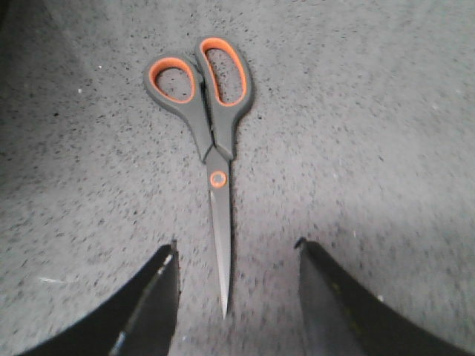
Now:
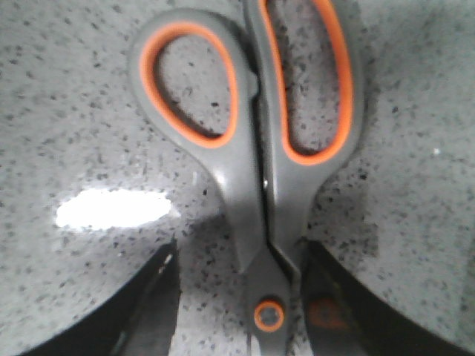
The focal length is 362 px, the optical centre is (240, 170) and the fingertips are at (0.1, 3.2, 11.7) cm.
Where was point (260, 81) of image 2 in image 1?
[204, 78]
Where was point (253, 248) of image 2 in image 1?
[206, 144]
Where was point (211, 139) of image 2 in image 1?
[182, 100]
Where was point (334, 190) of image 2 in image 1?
[247, 125]
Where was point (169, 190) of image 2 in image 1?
[163, 132]
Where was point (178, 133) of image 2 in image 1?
[167, 99]
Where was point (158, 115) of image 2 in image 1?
[157, 92]
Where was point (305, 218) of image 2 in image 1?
[231, 131]
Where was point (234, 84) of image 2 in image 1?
[192, 78]
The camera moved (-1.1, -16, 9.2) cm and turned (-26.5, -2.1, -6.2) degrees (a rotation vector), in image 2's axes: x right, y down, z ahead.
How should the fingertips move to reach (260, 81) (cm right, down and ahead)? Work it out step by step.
Match in image 1: (204, 78)
Lens distortion: small
Corrected for the turn = (204, 78) rotated by (26.5, 2.1, 6.2) degrees = (233, -145)
Shift in y = -145 - 81 = -226 px
Pixels from centre = -145 - 170 = -315 px
Depth = (focal length · move down - pixels from centre · move ahead) / shift = (362 · (-16) - (-315) · 9.2) / (-226) = (-5792 - (-2898)) / (-226) = -2894 / (-226) = 12.8 cm
Right of the camera = (x - centre x) · depth / focal length = (260 - 240) · 12.8 / 362 = 0.7 cm
Down from the camera = (y - centre y) · depth / focal length = (81 - 170) · 12.8 / 362 = -3.1 cm
Offset = (right, down, depth) - fingertips = (0.7, -3.1, 12.8) - (0.1, 3.2, 11.7) = (0.6, -6.3, 1.1) cm
Would closing now pinch that exact spot? no
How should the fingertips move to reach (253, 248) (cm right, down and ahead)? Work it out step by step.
Match in image 1: (206, 144)
Lens distortion: small
Corrected for the turn = (206, 144) rotated by (26.5, 2.1, 6.2) degrees = (229, -47)
Shift in y = -47 - 248 = -295 px
Pixels from centre = -47 - 170 = -217 px
Depth = (focal length · move down - pixels from centre · move ahead) / shift = (362 · (-16) - (-217) · 9.2) / (-295) = (-5792 - (-1996.4)) / (-295) = -3795.6 / (-295) = 12.9 cm
Right of the camera = (x - centre x) · depth / focal length = (253 - 240) · 12.9 / 362 = 0.5 cm
Down from the camera = (y - centre y) · depth / focal length = (248 - 170) · 12.9 / 362 = 2.8 cm
Offset = (right, down, depth) - fingertips = (0.5, 2.8, 12.9) - (0.1, 3.2, 11.7) = (0.4, -0.4, 1.2) cm
Would closing now pinch that exact spot? maybe
